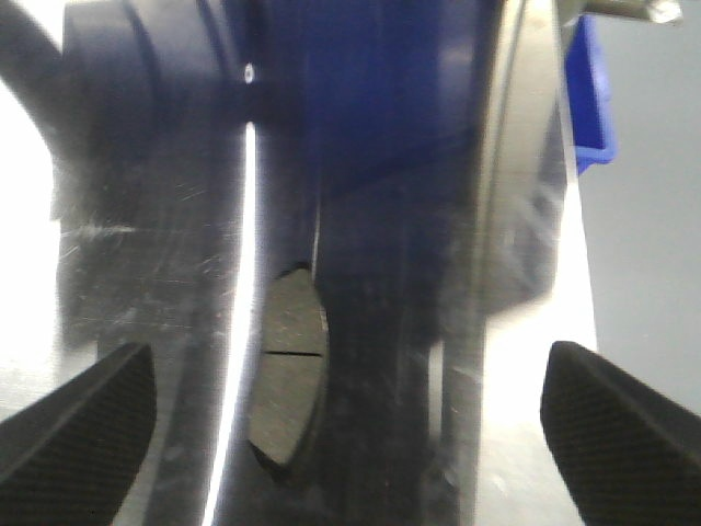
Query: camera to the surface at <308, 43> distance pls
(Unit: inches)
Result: 15.6 inches
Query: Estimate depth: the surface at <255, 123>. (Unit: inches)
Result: 14.3 inches
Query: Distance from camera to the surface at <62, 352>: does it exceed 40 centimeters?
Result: no
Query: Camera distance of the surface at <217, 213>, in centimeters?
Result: 33.2 centimeters
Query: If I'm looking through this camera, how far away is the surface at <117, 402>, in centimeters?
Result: 9.7 centimeters
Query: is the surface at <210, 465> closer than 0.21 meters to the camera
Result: no
